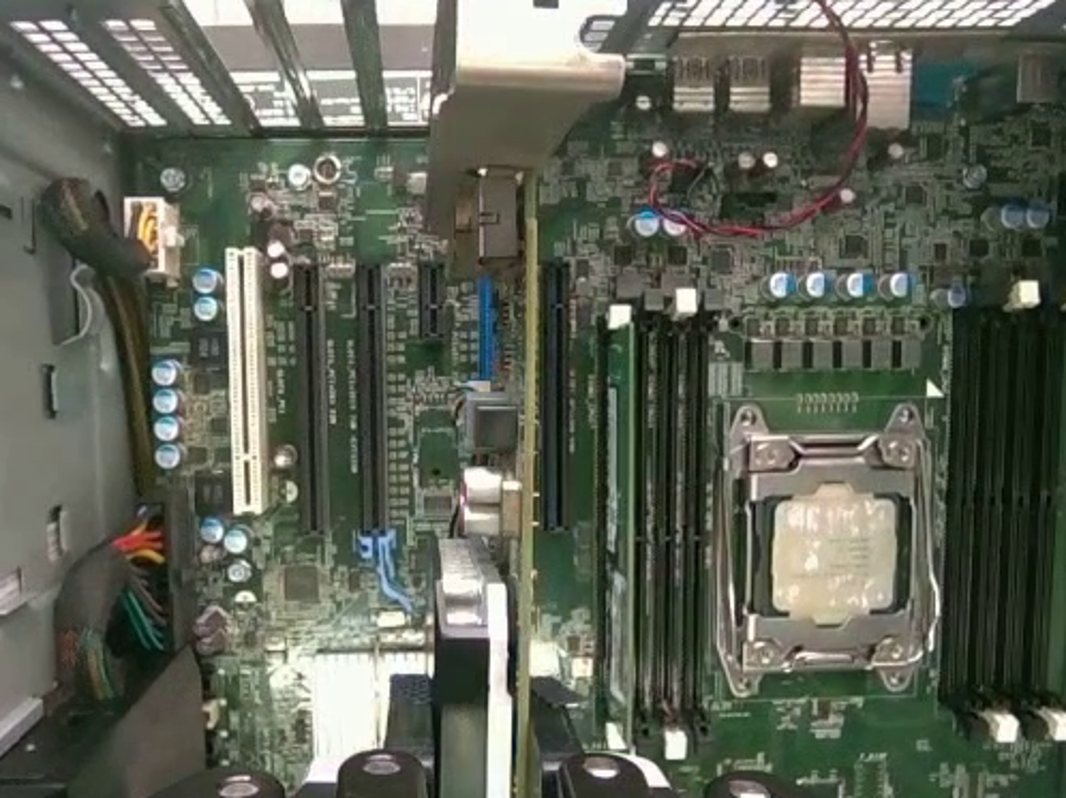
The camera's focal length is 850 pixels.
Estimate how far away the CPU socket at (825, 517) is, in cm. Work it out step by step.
Actual size ≈ 8.2 cm
Endpoints: (823, 435), (829, 668)
Size in pixels = √((829 - 823)² + (668 - 435)²) = 233 px
Distance from the camera = focal length · actual size / size in pixels = 850 · 8.2 / 233 = 29.9 cm
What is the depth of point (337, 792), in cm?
9.9
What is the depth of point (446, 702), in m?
0.128
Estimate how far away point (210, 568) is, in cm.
28.4
